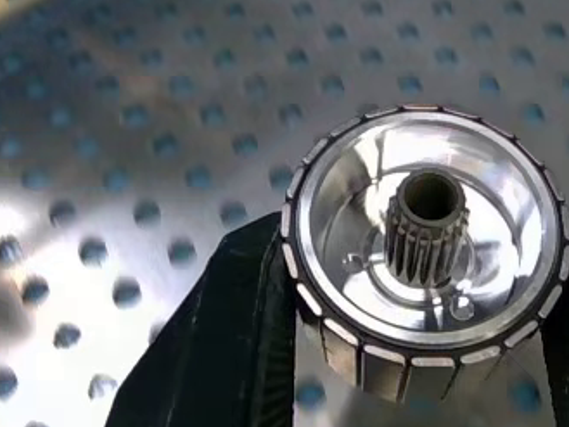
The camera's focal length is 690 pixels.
(1) Which is closest to the camera between pixel (182, 210) and pixel (249, 408)?
Solution: pixel (249, 408)
(2) Is pixel (187, 149) nearer to the point the photo was taken from than pixel (445, 372)?
Solution: no
(3) So how far away from us is pixel (286, 94) in this picture, in millimetres?
Solution: 186 mm
(4) Pixel (215, 303) — depth, in millimetres?
Solution: 77 mm
(5) What's the range from the camera to pixel (429, 365), in millimetres?
Solution: 77 mm
(6) Could you tell me how far apart pixel (215, 303) and pixel (187, 149) really are, in millimetres?
Solution: 106 mm
